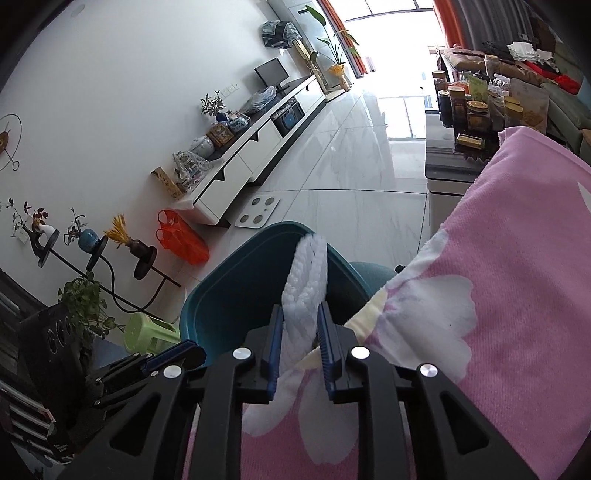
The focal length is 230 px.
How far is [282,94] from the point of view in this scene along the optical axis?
5.942 ft

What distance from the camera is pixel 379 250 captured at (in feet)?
3.124

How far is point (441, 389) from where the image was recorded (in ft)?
0.182

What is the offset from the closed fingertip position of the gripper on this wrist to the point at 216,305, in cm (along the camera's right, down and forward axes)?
(-11.1, 3.0, 16.0)

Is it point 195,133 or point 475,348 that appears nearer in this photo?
point 475,348

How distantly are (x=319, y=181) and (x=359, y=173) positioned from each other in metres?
0.272

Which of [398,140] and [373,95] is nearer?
[398,140]

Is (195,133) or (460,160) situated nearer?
(460,160)

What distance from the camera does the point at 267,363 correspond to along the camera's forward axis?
0.251 ft

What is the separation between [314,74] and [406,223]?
2.233 metres

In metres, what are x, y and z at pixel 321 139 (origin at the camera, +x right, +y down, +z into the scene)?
(0.209, -1.007, 1.764)

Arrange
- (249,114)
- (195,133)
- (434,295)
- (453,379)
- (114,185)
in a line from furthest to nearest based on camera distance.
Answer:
(249,114)
(195,133)
(114,185)
(434,295)
(453,379)

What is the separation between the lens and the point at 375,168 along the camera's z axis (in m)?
1.277

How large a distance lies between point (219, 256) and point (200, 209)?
33.6cm

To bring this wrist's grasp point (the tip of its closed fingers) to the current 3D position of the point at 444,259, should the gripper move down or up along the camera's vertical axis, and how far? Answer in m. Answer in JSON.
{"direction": "up", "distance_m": 0.034}

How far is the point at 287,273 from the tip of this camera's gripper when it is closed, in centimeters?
18.5

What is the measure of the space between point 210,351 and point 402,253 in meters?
0.856

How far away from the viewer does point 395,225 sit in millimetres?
988

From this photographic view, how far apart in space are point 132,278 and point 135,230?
34.6 centimetres

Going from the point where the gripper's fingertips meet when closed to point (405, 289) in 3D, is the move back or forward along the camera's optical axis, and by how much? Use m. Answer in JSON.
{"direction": "back", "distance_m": 0.019}

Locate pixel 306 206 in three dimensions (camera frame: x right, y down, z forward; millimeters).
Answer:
(52, -294, 1330)

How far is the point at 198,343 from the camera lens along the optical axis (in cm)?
23.6

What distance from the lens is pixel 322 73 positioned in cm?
217.4

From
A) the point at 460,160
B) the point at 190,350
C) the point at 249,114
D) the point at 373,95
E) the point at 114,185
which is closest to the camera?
the point at 190,350

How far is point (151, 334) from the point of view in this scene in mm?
971

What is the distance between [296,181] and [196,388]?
5.145 feet

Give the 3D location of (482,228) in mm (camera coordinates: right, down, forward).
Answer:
(109, -17, 101)
